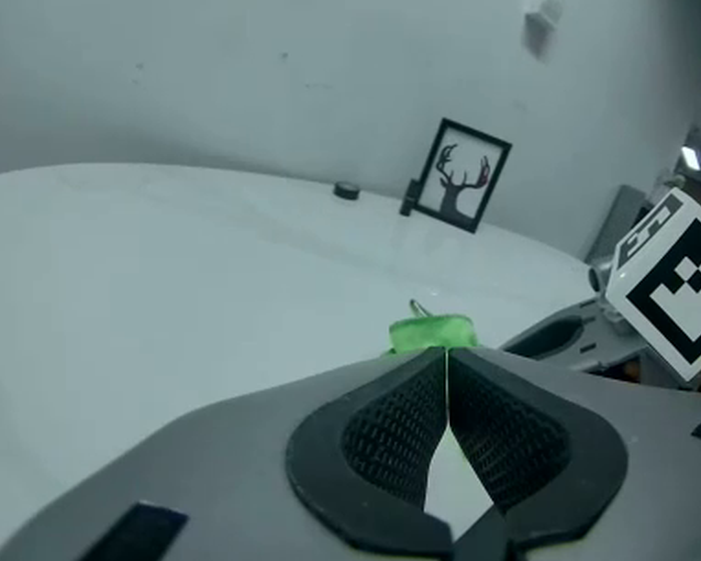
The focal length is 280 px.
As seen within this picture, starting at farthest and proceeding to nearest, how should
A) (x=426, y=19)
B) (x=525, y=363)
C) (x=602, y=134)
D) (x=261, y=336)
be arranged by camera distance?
(x=602, y=134) > (x=426, y=19) > (x=261, y=336) > (x=525, y=363)

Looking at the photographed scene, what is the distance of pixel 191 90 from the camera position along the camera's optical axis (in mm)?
400

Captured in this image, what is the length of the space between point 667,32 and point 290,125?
1.727 meters

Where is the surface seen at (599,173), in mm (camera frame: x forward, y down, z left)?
(782, -409, -1013)

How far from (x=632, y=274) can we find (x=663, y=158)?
6.847ft

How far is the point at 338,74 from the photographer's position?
0.433m

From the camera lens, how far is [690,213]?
62 mm

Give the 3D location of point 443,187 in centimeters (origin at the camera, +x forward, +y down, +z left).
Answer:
(51.8, -18.6, -18.3)

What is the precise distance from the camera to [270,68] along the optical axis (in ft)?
1.333

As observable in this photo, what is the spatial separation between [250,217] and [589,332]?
384mm

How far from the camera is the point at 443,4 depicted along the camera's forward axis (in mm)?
363

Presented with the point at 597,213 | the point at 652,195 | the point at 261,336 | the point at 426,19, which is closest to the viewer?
the point at 261,336

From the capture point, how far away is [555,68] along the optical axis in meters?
0.478

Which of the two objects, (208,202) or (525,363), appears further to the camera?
(208,202)

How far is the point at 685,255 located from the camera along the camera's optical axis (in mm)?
67

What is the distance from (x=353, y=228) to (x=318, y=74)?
297mm

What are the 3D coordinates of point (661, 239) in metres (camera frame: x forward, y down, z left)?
(0.075, -0.010, -0.138)

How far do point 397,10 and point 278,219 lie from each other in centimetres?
44.8

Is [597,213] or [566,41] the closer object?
[566,41]

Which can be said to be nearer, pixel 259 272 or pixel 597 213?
pixel 259 272

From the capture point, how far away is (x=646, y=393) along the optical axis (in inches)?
2.05

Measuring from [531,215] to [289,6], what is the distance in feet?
2.974

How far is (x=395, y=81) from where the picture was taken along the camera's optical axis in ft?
1.499
